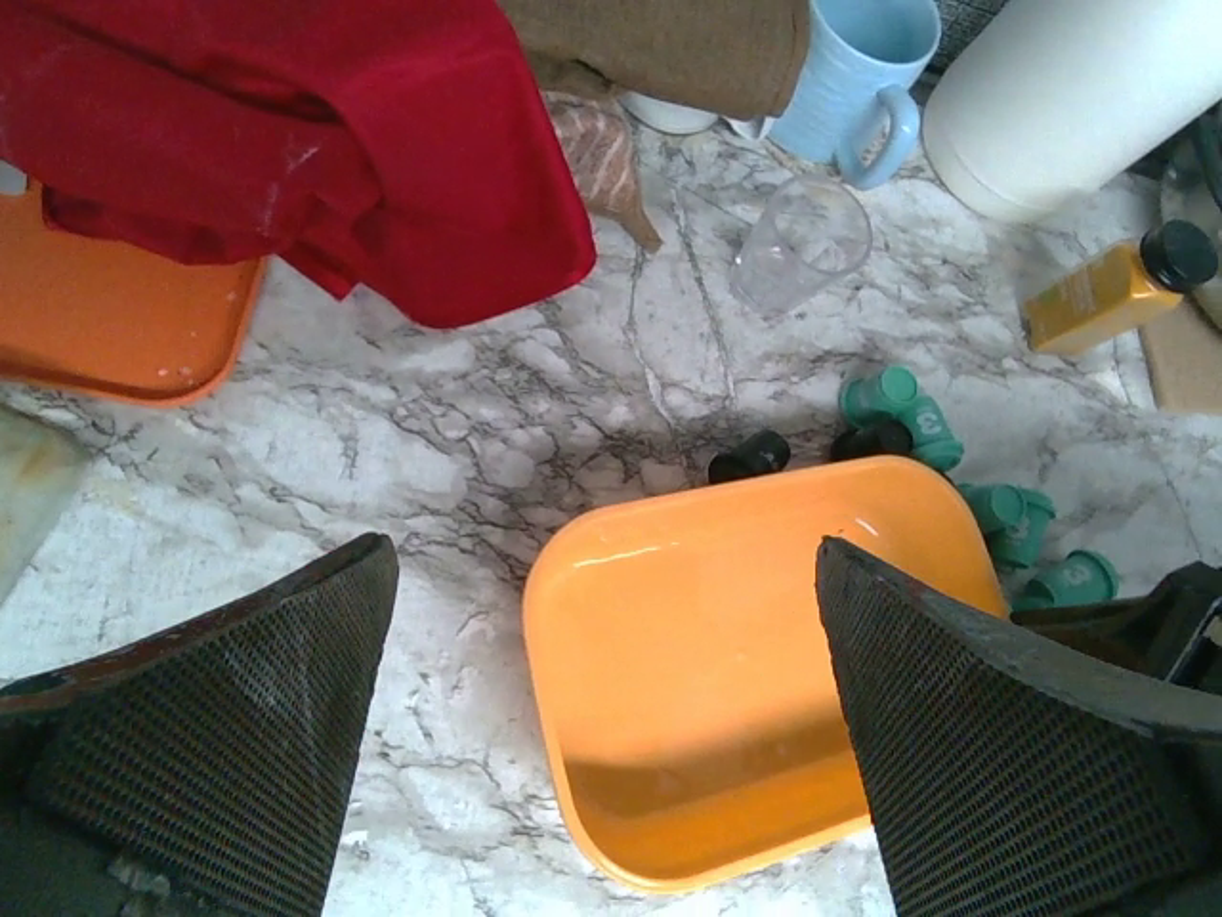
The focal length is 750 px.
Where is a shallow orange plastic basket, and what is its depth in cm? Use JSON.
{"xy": [701, 763], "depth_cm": 38.0}
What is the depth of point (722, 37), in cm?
41.0
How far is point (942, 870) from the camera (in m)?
0.094
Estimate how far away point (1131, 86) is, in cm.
42.8
